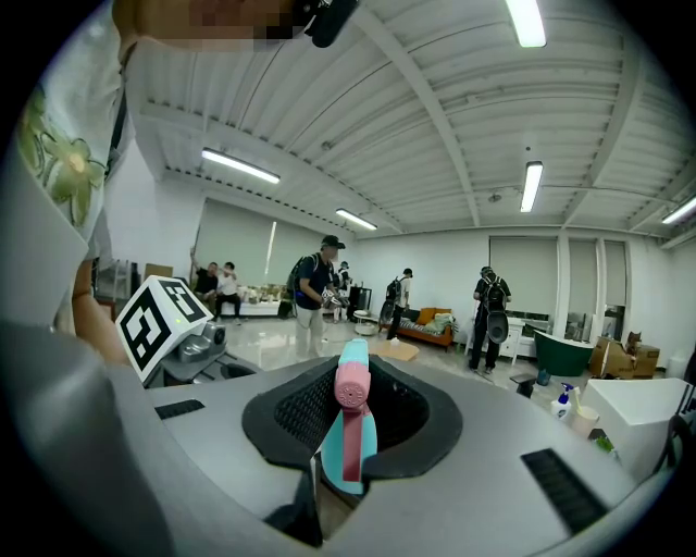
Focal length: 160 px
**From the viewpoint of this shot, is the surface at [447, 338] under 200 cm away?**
nope

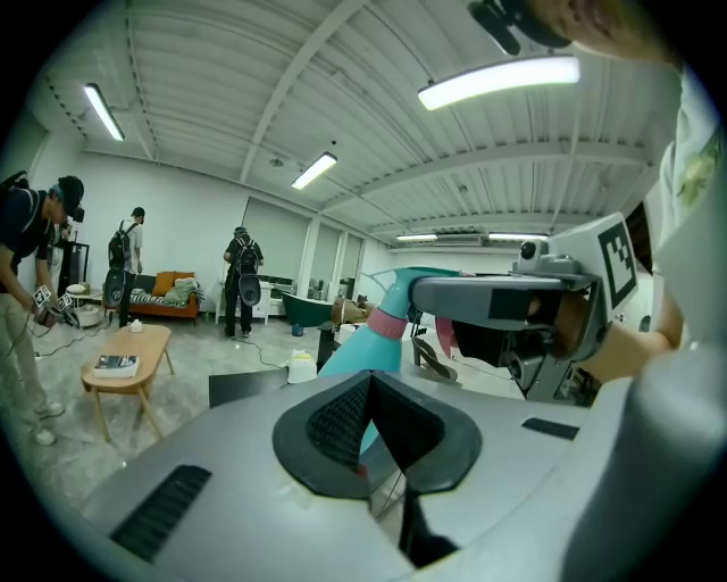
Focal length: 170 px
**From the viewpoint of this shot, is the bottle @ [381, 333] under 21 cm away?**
yep

